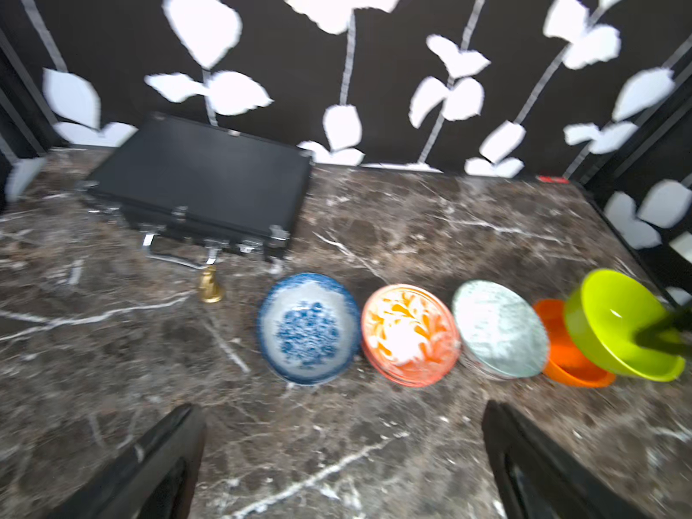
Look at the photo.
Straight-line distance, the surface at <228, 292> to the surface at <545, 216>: 65 centimetres.
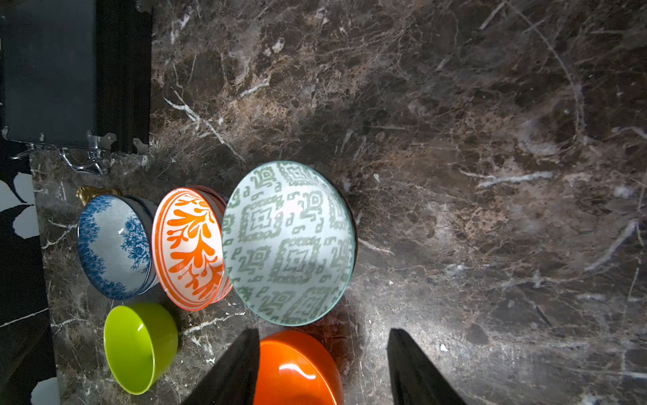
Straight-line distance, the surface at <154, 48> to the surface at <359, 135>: 34 centimetres.
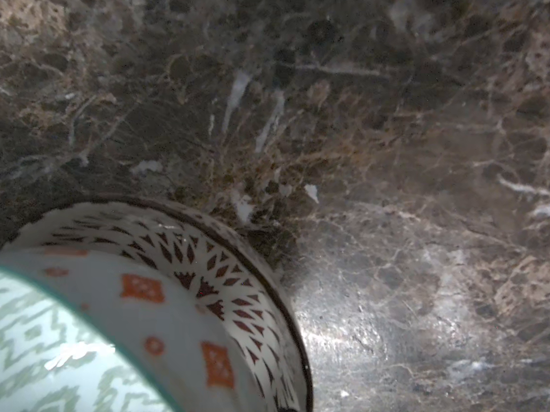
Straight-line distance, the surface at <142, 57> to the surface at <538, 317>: 19 centimetres.
